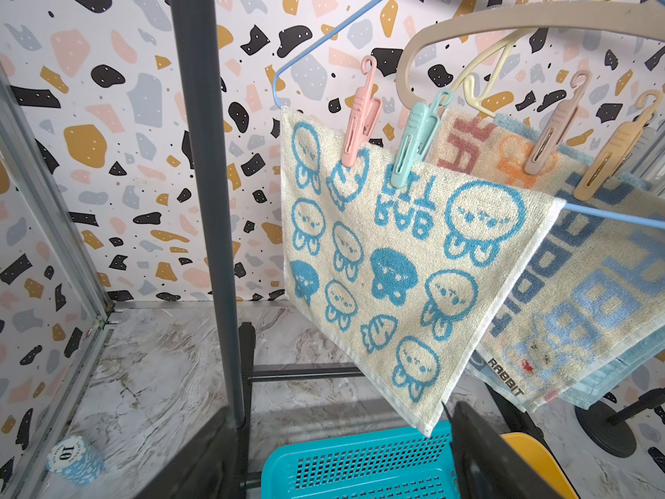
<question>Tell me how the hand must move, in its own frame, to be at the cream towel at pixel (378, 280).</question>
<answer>3.8 cm to the right, 6.1 cm down, 18.6 cm forward</answer>
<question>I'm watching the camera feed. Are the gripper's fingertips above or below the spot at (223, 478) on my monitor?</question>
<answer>above</answer>
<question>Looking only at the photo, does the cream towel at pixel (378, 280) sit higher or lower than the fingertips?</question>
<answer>higher</answer>
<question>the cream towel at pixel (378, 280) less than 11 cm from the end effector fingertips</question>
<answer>no</answer>
